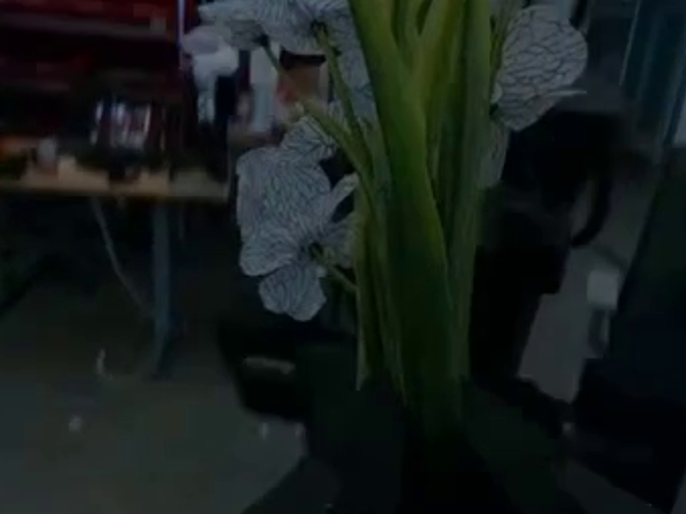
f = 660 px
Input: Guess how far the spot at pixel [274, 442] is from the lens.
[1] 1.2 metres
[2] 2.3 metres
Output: [2]
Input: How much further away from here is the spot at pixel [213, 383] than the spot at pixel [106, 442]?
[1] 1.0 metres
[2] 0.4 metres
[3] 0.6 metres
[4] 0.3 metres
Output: [2]
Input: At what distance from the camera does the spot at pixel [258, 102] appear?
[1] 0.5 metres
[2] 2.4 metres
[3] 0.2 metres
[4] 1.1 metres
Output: [2]
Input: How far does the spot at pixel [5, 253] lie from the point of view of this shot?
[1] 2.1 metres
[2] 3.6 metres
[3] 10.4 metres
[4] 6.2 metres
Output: [2]
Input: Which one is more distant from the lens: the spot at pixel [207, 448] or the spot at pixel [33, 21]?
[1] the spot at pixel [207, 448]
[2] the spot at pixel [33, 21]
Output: [2]
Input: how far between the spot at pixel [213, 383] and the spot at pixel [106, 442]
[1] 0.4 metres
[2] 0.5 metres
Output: [2]
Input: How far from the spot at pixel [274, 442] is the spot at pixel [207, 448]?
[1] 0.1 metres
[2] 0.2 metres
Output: [2]
